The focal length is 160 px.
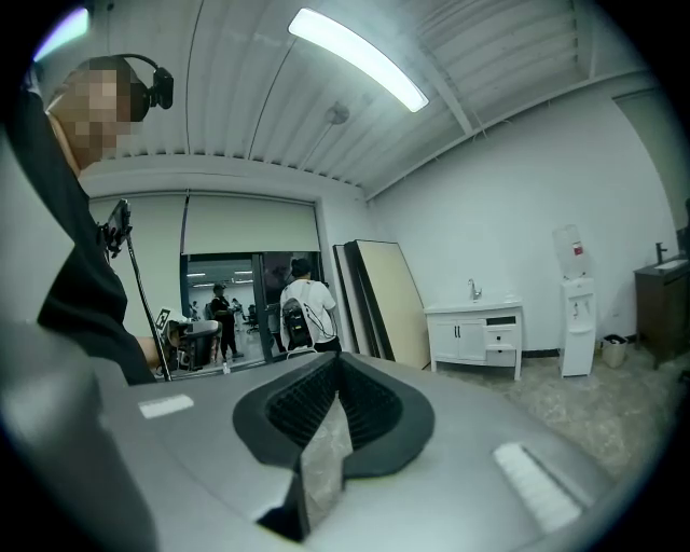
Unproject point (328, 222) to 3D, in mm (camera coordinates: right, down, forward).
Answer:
(-182, -741, 2365)

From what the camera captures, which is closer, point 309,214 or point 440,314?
point 440,314

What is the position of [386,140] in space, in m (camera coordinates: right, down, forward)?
(0.609, -1.747, 1.780)

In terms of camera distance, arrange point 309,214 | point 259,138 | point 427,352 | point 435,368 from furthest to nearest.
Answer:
point 309,214 > point 427,352 > point 435,368 > point 259,138

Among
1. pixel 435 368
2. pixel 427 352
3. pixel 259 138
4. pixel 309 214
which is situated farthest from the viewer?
pixel 309 214

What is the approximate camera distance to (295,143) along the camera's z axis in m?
1.657

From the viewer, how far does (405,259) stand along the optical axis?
2.527m

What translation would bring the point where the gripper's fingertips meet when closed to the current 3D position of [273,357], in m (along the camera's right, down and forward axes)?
(-0.851, 1.033, 1.761)

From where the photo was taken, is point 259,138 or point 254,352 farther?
point 254,352

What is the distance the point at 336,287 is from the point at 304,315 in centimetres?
85.7

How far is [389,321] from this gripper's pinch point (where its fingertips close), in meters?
1.899

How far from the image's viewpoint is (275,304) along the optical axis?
2005mm

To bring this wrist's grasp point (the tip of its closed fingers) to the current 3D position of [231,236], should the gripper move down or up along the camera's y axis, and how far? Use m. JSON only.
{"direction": "up", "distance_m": 0.492}

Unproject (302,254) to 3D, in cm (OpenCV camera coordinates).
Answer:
(-55.1, -25.3, 231.9)

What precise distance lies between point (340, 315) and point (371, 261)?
829 millimetres

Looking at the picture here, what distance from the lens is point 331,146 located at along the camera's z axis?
1794 millimetres

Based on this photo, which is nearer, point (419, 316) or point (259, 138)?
point (259, 138)

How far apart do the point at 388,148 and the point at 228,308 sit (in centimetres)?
299.3

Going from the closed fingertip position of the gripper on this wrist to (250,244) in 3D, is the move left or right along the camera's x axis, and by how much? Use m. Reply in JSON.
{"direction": "left", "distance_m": 1.125}

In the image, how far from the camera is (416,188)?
7.397 feet

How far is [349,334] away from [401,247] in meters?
1.596

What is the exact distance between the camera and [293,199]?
2.333 m

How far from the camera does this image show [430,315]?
5.708ft

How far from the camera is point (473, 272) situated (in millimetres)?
1715

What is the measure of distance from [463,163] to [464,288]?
5.495 feet

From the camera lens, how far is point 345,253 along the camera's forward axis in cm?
229.7

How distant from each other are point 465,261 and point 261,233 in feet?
8.755
